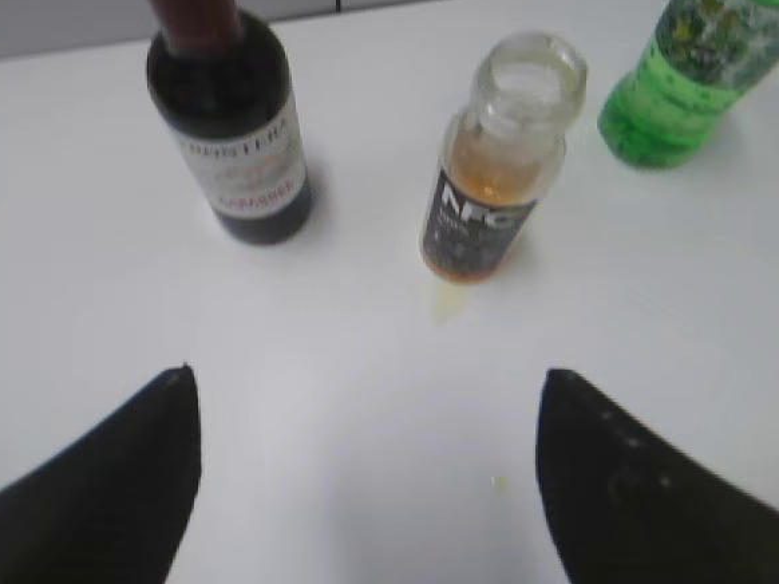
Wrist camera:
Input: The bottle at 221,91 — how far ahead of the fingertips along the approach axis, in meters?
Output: 0.161 m
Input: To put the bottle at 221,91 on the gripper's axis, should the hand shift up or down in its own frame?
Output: up
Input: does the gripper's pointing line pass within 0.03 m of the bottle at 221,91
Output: no
